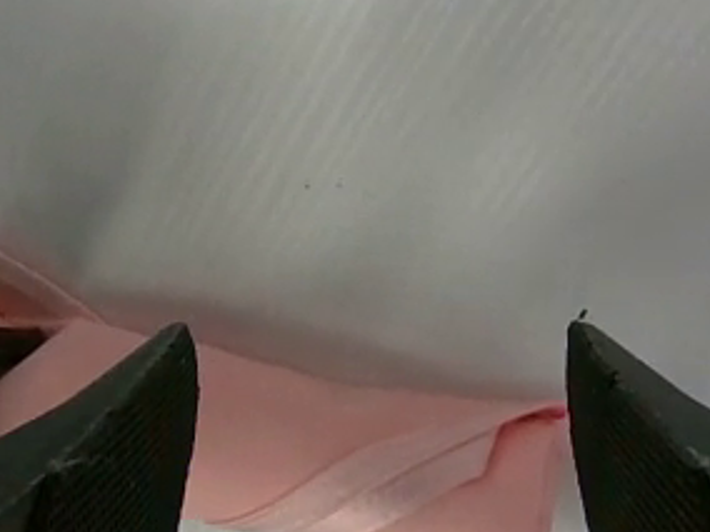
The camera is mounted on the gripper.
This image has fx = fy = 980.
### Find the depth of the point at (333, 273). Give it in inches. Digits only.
9.2

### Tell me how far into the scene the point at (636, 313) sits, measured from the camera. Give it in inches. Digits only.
8.4

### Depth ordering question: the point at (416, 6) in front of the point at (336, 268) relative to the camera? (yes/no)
Yes

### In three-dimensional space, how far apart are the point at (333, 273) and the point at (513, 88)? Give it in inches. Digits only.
2.5

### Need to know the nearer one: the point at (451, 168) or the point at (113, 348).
point at (451, 168)

